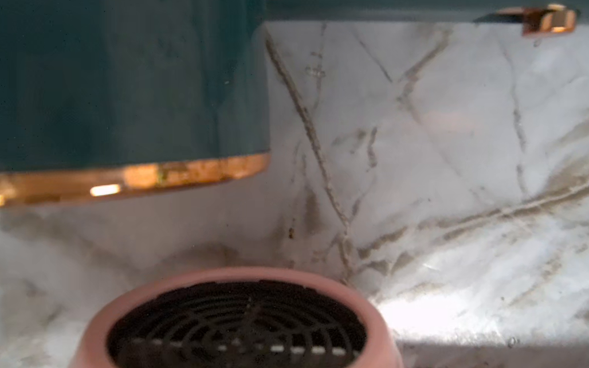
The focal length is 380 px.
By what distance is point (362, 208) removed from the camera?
0.389 ft

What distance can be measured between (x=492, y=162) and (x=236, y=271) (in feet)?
0.273

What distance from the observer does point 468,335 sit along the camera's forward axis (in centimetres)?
12.9

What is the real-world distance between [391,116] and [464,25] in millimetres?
30

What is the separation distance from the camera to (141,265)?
0.372 feet

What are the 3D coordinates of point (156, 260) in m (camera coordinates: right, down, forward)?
(-0.042, 0.022, 0.114)

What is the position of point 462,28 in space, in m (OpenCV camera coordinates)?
(0.047, -0.041, 0.114)

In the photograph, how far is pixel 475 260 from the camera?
12.5cm

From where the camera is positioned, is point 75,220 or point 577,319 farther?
point 577,319

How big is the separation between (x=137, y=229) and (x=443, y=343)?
10.4 centimetres

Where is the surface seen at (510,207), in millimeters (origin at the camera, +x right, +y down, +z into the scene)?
(67, 7, 124)

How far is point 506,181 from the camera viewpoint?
12.2 centimetres

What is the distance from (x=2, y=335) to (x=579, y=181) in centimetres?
18.4

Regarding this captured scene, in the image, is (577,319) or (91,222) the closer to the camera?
(91,222)

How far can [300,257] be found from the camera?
11.8 centimetres

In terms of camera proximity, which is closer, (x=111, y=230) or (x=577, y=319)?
(x=111, y=230)

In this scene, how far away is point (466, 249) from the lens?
4.89 inches

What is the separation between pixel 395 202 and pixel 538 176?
4.5cm

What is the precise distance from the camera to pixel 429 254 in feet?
0.404

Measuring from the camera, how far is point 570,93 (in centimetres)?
12.0

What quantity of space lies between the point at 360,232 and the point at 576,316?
3.16 inches
